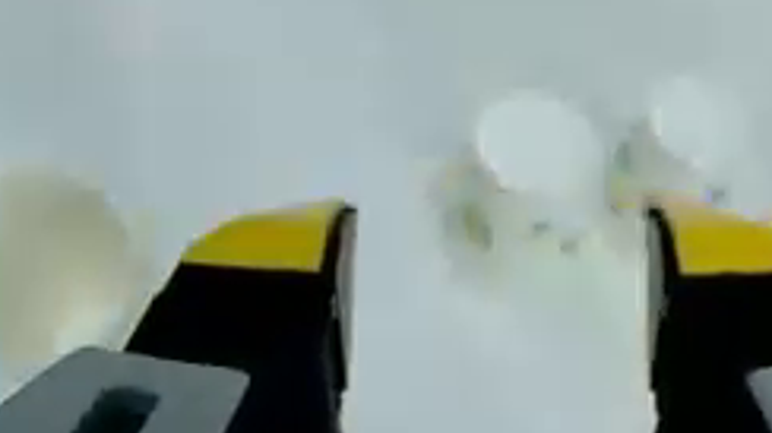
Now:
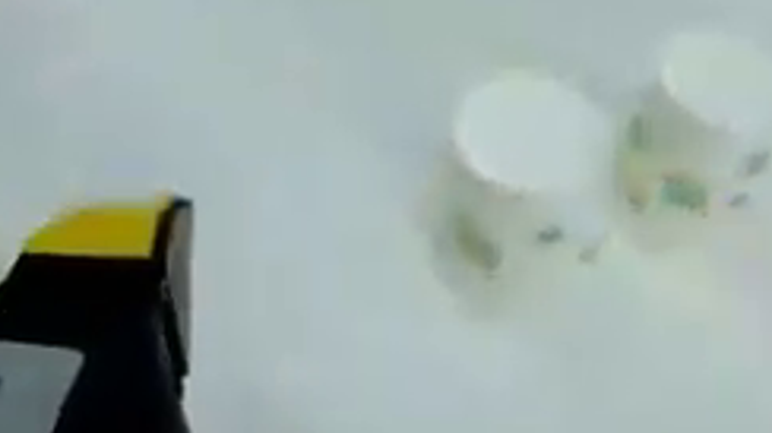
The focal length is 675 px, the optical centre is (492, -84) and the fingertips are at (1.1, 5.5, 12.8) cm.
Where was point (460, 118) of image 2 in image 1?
[479, 126]
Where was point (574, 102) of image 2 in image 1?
[575, 124]
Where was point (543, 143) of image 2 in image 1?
[543, 154]
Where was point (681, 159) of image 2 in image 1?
[657, 183]
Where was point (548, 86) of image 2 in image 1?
[554, 106]
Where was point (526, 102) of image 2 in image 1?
[533, 117]
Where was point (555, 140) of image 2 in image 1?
[554, 153]
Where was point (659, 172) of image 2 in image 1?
[639, 190]
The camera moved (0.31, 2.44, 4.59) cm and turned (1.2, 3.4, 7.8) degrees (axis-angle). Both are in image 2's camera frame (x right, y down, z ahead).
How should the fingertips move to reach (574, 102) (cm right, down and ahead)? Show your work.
In image 1: (575, 124)
Lens distortion: too large to triangulate
Depth by eye ≈ 21.7 cm
Right of the camera ≈ 2.7 cm
Down from the camera ≈ 6.2 cm
Offset = (right, down, depth) - fingertips = (2.7, 6.2, 21.7) - (1.1, 5.5, 12.8) = (1.6, 0.7, 8.9) cm
Is that point where the fingertips would close? no
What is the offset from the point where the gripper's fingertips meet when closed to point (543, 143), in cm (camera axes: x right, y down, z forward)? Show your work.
In image 1: (543, 154)
Lens distortion: too large to triangulate
Depth by eye ≈ 20.2 cm
Right of the camera ≈ 1.6 cm
Down from the camera ≈ 7.1 cm
Offset = (right, down, depth) - fingertips = (1.6, 7.1, 20.2) - (1.1, 5.5, 12.8) = (0.5, 1.6, 7.4) cm
Is that point where the fingertips would close? no
